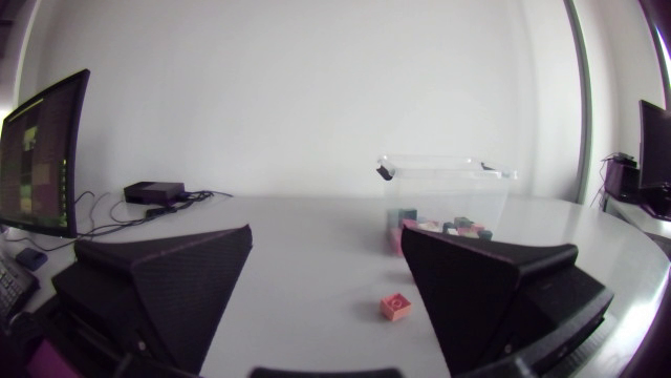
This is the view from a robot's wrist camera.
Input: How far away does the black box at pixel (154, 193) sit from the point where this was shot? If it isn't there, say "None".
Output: That's 65.6 cm.
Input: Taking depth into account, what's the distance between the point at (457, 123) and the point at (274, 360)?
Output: My estimate is 87.5 cm.
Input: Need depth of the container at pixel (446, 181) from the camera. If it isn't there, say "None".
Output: 36.5 cm or so.
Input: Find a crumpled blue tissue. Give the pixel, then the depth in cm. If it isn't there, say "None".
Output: None
